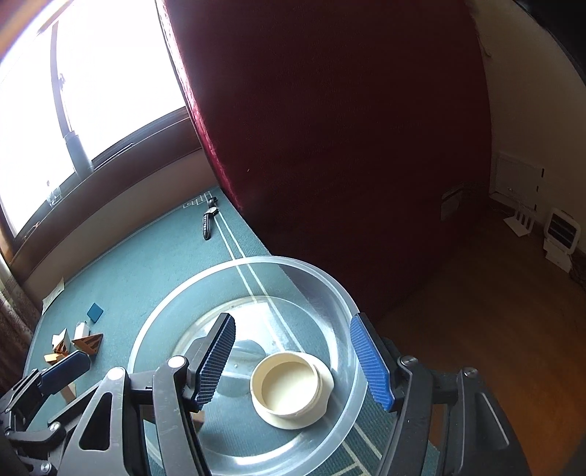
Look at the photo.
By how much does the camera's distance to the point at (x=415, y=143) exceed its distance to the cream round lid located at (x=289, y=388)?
0.448 m.
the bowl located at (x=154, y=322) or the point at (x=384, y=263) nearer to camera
The bowl located at (x=154, y=322).
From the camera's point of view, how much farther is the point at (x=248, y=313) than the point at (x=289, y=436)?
0.102 m.
